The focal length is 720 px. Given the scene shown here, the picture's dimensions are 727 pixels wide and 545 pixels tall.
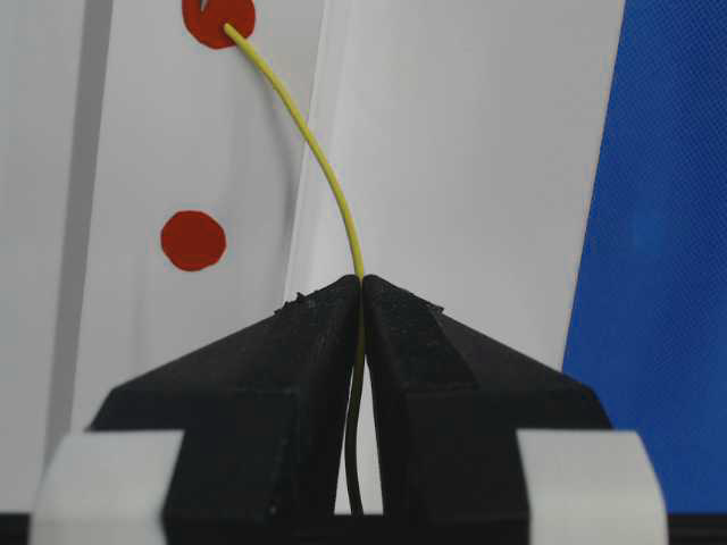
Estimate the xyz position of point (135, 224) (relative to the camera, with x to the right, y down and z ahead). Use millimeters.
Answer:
(-57, -12, 193)

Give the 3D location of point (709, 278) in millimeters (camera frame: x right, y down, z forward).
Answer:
(111, 3, 223)

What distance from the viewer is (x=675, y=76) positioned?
0.214 meters

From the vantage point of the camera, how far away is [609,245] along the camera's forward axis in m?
0.222

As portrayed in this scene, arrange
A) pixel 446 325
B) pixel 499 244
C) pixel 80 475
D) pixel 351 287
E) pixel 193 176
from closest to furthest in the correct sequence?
pixel 80 475 < pixel 446 325 < pixel 351 287 < pixel 193 176 < pixel 499 244

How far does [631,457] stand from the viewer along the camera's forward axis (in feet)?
0.222

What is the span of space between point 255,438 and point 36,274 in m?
0.164

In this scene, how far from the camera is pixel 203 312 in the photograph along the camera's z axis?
0.197 meters

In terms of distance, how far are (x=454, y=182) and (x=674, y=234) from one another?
7.1 centimetres

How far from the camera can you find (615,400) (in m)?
0.229

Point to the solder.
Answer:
(332, 181)

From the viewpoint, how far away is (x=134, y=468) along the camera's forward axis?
2.60 inches

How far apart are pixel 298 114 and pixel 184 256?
49mm

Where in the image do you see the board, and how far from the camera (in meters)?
[194,240], 0.193 meters

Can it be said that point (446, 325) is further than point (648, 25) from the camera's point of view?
No

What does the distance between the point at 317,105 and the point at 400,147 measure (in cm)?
3.0

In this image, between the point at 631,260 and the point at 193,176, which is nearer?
the point at 193,176

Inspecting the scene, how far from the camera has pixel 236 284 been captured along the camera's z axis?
19.5 cm

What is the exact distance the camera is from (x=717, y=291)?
0.224 metres
